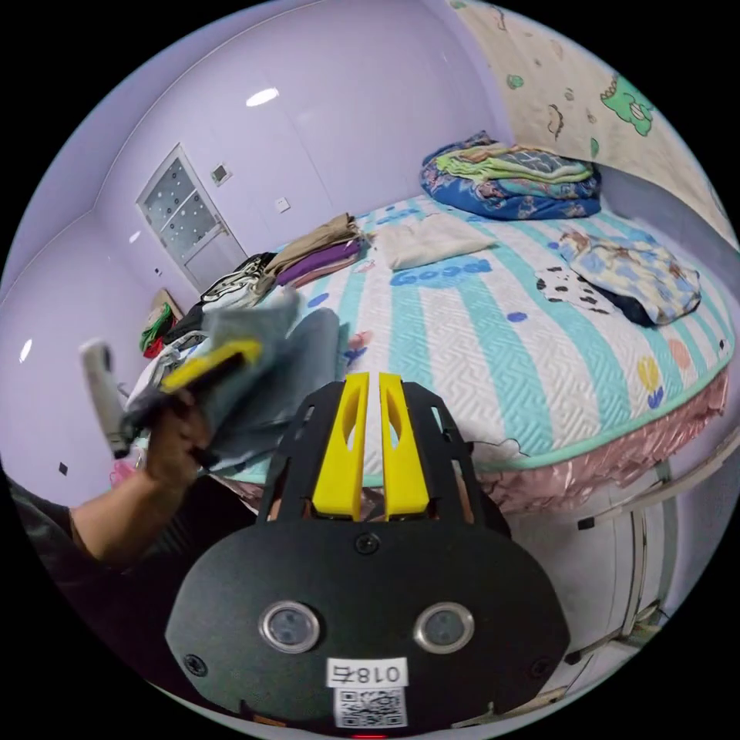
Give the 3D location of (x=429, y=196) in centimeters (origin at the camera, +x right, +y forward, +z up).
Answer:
(39.3, 109.3, 118.5)

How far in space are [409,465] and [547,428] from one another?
0.23 metres

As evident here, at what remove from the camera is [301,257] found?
2.225ft

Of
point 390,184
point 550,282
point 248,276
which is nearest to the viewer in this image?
point 550,282

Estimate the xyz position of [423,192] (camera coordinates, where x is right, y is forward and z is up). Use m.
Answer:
(0.375, 1.154, 1.285)

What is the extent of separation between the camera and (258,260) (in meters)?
0.75

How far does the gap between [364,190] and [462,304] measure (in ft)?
4.75

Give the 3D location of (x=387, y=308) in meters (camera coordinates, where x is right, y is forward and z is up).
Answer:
(0.036, 0.425, 0.141)

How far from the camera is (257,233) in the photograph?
142.2 centimetres

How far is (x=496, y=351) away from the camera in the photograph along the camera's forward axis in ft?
0.89

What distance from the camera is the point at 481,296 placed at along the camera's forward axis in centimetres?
35.8

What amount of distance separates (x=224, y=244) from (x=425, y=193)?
171.0 cm

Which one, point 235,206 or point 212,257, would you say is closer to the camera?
point 235,206

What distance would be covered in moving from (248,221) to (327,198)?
0.69 m

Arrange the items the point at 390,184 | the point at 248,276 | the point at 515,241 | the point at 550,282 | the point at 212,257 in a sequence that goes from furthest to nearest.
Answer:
the point at 212,257 > the point at 390,184 > the point at 248,276 > the point at 515,241 > the point at 550,282

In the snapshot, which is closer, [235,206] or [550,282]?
[550,282]

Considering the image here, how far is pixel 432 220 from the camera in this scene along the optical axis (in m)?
0.67

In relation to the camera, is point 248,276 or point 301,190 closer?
point 248,276

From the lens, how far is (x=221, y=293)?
2.570 ft

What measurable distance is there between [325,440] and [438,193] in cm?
130.7

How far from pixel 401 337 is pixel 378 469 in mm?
207

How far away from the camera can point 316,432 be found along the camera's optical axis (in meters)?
0.08

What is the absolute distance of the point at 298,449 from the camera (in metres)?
0.08
